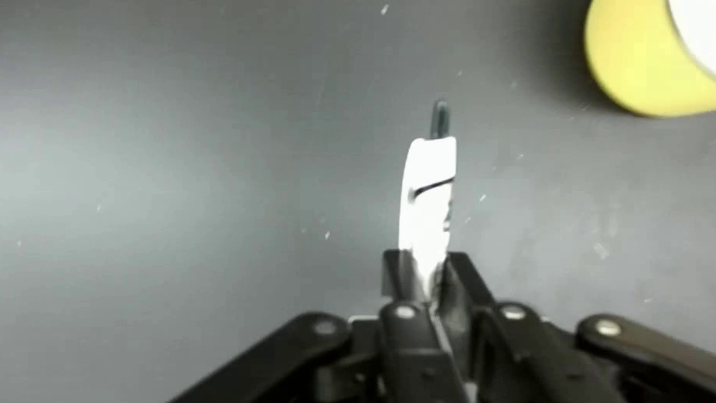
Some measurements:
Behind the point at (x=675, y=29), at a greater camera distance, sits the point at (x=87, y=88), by 7.7 centimetres.
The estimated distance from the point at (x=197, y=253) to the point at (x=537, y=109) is 19.8 centimetres.
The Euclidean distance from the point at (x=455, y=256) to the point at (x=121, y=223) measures 20.8 centimetres.
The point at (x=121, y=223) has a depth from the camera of 30.2 centimetres.
